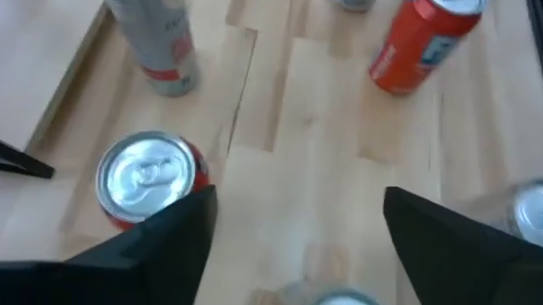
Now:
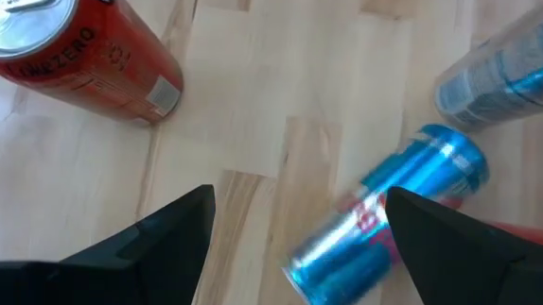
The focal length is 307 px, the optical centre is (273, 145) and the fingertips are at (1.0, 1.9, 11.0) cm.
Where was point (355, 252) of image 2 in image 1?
out of view
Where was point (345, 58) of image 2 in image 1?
[348, 193]
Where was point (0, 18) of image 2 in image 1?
[134, 190]
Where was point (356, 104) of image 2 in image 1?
[359, 233]
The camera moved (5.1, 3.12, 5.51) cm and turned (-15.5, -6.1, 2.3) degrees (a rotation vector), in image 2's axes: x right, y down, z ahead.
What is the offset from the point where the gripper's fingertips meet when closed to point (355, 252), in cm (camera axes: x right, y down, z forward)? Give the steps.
Same point in image 1: out of view, so can't triangulate
Depth ≈ 16.8 cm
Right of the camera = (x - centre x) · depth / focal length = (355 - 273) · 16.8 / 307 = 4.5 cm
Down from the camera = (y - centre y) · depth / focal length = (252 - 145) · 16.8 / 307 = 5.9 cm
From the fingertips = (right, down, depth) - fingertips = (4.5, 5.9, 16.8) - (1.0, 1.9, 11.0) = (3.5, 4.0, 5.8) cm
Would the fingertips close on that exact spot? no
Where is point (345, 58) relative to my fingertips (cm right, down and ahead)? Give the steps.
Same point in image 1: (348, 193)
Lens distortion: small
With the camera's turn undone = (348, 193) rotated by (15.5, 6.1, -2.3) degrees = (384, 106)
Disparity in y = 106 - 58 = 48 px
Pixels from centre = 106 - 145 = -39 px
Depth = (focal length · move down - pixels from centre · move ahead) / disparity = (307 · 3.12 - (-39) · 5.51) / 48 = (957.84 - (-214.89)) / 48 = 1172.73 / 48 = 24.4 cm
Right of the camera = (x - centre x) · depth / focal length = (345 - 273) · 24.4 / 307 = 5.7 cm
Down from the camera = (y - centre y) · depth / focal length = (58 - 145) · 24.4 / 307 = -6.9 cm
From the fingertips = (right, down, depth) - fingertips = (5.7, -6.9, 24.4) - (1.0, 1.9, 11.0) = (4.7, -8.8, 13.4) cm
Would the fingertips close on that exact spot? no
